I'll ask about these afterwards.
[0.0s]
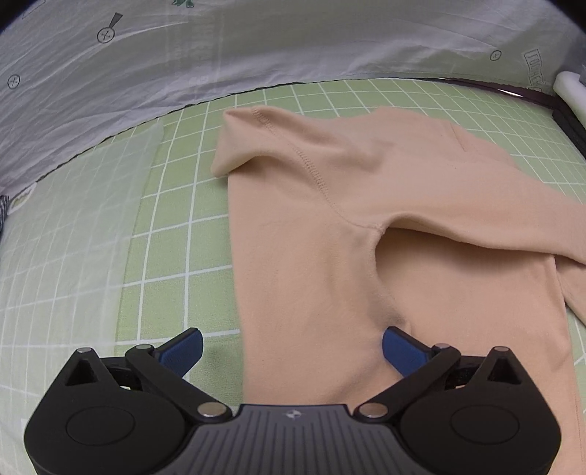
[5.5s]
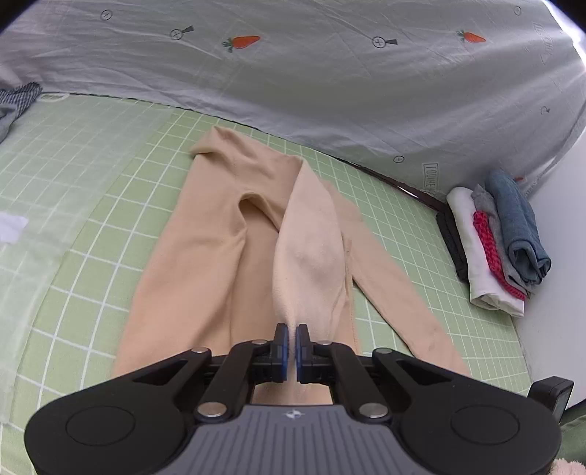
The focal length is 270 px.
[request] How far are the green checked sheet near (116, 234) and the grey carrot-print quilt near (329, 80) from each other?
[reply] 484 mm
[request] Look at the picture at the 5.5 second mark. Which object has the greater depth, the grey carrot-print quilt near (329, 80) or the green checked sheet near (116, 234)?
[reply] the grey carrot-print quilt
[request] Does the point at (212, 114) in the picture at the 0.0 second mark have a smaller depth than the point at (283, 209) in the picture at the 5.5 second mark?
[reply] yes
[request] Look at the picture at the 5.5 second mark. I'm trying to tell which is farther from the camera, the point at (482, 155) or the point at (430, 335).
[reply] the point at (482, 155)
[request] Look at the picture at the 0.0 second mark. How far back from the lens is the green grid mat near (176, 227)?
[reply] 202 mm
